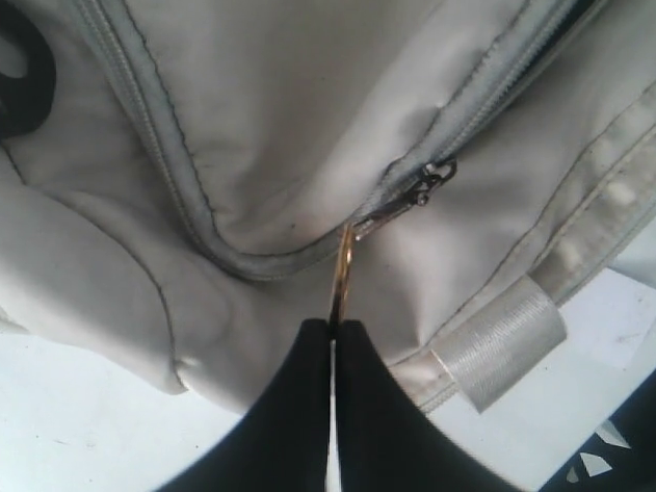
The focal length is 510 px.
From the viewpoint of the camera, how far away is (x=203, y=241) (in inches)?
6.53

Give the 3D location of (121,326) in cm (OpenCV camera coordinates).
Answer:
(-5.2, 2.0, 13.0)

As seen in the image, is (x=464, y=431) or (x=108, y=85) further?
(x=464, y=431)

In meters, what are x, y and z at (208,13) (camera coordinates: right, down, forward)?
(-0.037, -0.072, 0.155)

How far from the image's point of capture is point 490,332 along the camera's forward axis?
0.15 meters

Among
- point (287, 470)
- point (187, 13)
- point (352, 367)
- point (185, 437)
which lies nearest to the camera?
point (287, 470)

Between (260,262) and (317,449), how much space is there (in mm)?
102

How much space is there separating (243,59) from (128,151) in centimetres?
4.9

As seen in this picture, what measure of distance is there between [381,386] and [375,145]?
88 mm

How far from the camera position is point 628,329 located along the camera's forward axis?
28.3 centimetres

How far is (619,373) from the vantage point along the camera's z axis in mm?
291

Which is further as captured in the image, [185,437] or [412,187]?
[185,437]

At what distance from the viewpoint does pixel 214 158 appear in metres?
0.17

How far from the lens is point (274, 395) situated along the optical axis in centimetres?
8.5

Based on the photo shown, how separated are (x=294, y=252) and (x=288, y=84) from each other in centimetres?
5.7

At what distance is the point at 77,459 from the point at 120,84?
0.758 feet

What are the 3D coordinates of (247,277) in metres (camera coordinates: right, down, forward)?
(-0.027, 0.010, 0.171)

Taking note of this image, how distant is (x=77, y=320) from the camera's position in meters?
0.12

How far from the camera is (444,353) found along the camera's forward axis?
0.510ft

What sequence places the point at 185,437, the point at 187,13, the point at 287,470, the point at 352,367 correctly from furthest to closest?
the point at 185,437, the point at 187,13, the point at 352,367, the point at 287,470

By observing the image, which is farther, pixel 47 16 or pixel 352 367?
pixel 47 16

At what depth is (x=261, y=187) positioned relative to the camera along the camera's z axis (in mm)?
172

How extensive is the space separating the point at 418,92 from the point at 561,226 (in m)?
0.06
